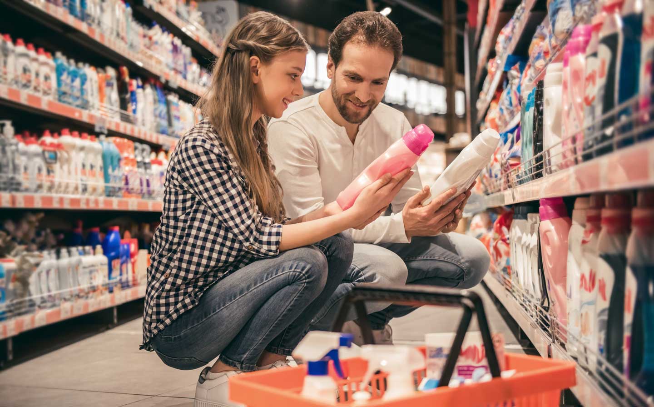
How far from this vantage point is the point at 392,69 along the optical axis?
7.01 feet

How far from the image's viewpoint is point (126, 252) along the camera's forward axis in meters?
3.43

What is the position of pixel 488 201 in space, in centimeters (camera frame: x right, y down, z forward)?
(77, -1, 283)

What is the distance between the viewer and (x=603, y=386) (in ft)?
3.31

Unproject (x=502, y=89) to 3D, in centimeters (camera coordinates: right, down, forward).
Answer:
(104, -67, 349)

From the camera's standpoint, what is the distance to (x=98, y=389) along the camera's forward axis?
191 cm

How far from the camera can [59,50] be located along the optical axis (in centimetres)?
344

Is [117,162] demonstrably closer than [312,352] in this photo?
No

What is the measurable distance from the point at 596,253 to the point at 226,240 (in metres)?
0.85

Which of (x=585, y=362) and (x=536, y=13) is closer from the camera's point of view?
(x=585, y=362)

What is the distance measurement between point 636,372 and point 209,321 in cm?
97

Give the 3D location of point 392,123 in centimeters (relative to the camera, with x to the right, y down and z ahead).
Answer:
(24, -30, 222)

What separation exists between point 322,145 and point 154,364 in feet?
3.49

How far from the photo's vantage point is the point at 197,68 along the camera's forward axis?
480 centimetres

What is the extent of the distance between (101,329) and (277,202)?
72.2 inches

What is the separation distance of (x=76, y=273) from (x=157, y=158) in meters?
1.45

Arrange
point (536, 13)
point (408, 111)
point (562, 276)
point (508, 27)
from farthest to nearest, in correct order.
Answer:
1. point (408, 111)
2. point (508, 27)
3. point (536, 13)
4. point (562, 276)

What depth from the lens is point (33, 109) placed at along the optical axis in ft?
9.68

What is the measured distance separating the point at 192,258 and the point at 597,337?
925 millimetres

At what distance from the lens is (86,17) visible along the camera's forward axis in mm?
3096

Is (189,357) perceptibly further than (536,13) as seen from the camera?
No

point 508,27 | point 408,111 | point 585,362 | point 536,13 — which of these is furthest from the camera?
point 408,111

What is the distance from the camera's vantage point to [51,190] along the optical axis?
2.74 m
